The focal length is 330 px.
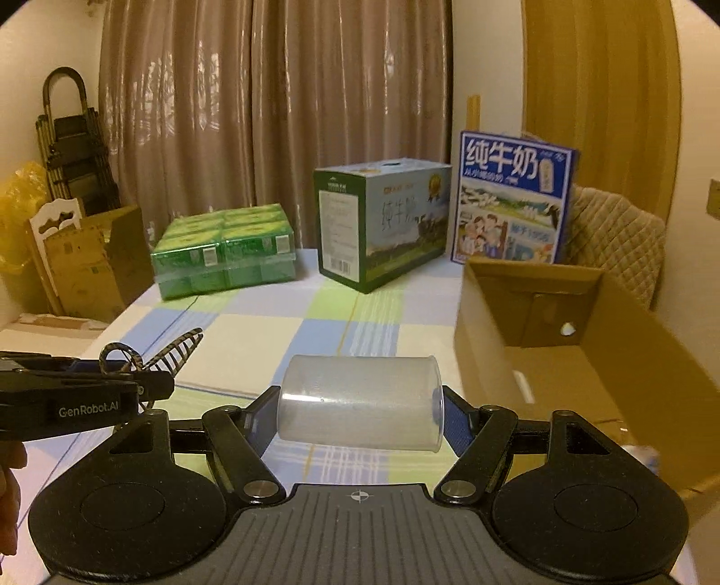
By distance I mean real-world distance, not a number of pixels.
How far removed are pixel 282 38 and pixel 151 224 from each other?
1.17 metres

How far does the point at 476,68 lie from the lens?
31.58 inches

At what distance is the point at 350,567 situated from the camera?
1.53 inches

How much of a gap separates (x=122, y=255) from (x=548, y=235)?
4.191 ft

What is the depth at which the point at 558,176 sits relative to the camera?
461 mm

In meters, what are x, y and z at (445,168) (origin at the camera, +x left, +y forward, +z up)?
(-0.168, 0.614, 0.285)

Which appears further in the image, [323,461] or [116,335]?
[116,335]

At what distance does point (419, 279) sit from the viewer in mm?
618

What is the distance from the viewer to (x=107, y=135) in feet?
4.29

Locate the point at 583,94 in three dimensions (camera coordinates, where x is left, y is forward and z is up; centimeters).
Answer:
(-47.9, 49.0, 46.6)

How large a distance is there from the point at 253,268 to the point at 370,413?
50.4 centimetres

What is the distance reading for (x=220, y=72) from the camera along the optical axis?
115.5cm

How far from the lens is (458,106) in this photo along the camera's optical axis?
3.519 ft

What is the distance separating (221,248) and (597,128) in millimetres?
816

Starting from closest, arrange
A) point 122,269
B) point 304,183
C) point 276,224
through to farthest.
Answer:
point 276,224 < point 122,269 < point 304,183

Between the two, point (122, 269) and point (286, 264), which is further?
point (122, 269)

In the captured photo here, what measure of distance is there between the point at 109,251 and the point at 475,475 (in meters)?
1.24

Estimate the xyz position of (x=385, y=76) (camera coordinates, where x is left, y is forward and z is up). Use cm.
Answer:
(-10.3, 114.1, 96.9)

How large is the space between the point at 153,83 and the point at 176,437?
1.87m

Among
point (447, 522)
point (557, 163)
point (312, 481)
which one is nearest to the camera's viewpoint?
point (447, 522)

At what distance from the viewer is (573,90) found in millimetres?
491

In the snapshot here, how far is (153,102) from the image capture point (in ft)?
3.95
